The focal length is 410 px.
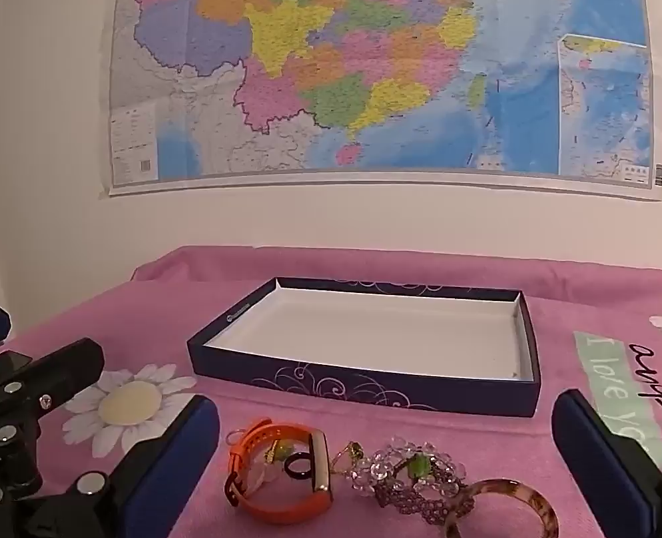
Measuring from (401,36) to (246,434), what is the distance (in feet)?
1.599

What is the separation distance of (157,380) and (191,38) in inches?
21.21

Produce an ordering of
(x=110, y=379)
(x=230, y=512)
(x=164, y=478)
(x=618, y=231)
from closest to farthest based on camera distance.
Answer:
(x=164, y=478), (x=230, y=512), (x=110, y=379), (x=618, y=231)

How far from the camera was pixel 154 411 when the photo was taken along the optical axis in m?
0.300

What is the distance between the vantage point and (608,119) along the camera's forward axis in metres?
0.402

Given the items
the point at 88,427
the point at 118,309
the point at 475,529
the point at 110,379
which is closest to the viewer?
the point at 475,529

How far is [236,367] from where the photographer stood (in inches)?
13.17

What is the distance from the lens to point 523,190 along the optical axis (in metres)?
0.472

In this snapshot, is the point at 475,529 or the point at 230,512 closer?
the point at 475,529

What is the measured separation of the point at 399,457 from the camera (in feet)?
0.791

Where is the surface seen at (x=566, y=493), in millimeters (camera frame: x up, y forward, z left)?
(-132, 183, -134)

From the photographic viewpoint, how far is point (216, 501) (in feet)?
0.691

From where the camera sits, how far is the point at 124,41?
2.057 ft

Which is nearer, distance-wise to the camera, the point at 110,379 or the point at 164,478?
the point at 164,478

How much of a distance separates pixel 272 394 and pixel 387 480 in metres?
0.135

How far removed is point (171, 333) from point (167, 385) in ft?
0.368

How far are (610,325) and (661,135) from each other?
0.881 feet

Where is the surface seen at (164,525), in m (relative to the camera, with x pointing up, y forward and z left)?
(-0.055, 0.071, 0.039)

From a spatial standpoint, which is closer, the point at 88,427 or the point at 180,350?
the point at 88,427

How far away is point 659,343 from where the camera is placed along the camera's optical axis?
312mm

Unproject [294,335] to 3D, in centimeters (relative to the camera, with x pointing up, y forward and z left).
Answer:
(-6.9, 41.8, 3.8)

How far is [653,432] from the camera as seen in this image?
0.208m

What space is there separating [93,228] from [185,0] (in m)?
0.494
